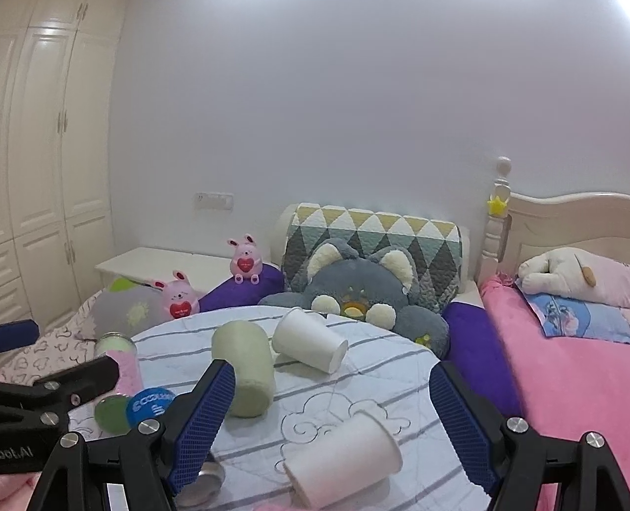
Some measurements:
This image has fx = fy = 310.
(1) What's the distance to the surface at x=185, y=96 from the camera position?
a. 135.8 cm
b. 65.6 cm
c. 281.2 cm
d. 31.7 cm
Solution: a. 135.8 cm
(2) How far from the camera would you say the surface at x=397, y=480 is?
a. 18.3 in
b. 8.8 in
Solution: b. 8.8 in
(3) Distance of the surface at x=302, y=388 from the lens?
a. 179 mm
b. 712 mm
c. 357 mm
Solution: c. 357 mm
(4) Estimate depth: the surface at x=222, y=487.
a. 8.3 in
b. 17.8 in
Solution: a. 8.3 in
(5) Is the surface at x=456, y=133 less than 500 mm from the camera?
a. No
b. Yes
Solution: a. No
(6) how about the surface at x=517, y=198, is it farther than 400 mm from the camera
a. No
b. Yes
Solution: b. Yes
